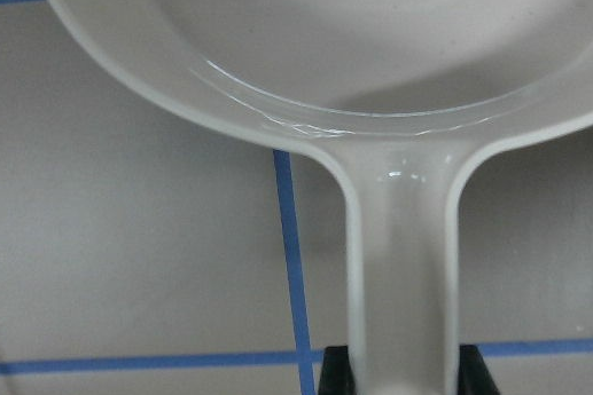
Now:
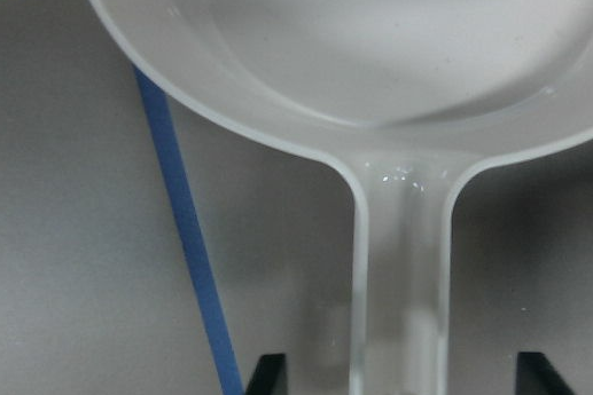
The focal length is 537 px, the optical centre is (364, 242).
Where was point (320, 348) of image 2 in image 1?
hidden
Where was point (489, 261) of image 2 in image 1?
[492, 214]
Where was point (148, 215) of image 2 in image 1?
[250, 153]
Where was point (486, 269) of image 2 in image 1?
[490, 220]
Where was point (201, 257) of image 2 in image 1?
[283, 187]
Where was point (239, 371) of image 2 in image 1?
[299, 274]
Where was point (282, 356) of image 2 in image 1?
on the gripper
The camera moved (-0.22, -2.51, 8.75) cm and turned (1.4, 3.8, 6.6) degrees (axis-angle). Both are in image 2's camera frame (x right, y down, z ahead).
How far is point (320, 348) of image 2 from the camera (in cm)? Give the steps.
Match in image 1: hidden, so can't triangulate
Estimated depth ≈ 24.6 cm
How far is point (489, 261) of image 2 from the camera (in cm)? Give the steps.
Match in image 1: (492, 214)
Lens distortion: small
Without the rotation = (492, 214) rotated by (-1.4, -3.8, -6.6) degrees = (452, 215)
Parallax in y = 215 - 261 = -46 px
Pixels from centre = 215 - 242 = -27 px
Depth = (focal length × move down - pixels from centre × move ahead) / parallax = (537 × (-2.51) - (-27) × 8.75) / (-46) = (-1347.87 - (-236.25)) / (-46) = -1111.62 / (-46) = 24.2 cm
